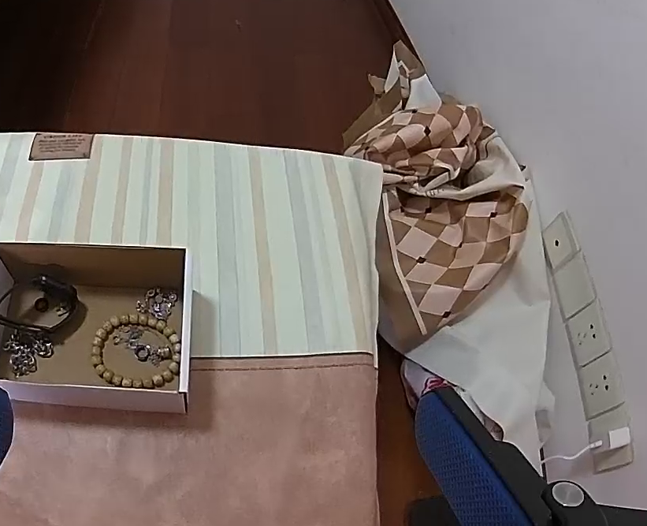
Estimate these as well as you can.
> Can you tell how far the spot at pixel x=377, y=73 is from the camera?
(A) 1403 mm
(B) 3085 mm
(A) 1403 mm
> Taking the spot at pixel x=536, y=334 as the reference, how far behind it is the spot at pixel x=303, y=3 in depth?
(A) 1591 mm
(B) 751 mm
(B) 751 mm
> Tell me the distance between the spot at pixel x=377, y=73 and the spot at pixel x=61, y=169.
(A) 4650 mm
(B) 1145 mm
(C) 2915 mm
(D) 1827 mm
(B) 1145 mm
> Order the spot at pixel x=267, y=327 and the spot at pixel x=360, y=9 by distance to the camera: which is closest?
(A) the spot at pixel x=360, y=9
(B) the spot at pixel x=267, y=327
(B) the spot at pixel x=267, y=327
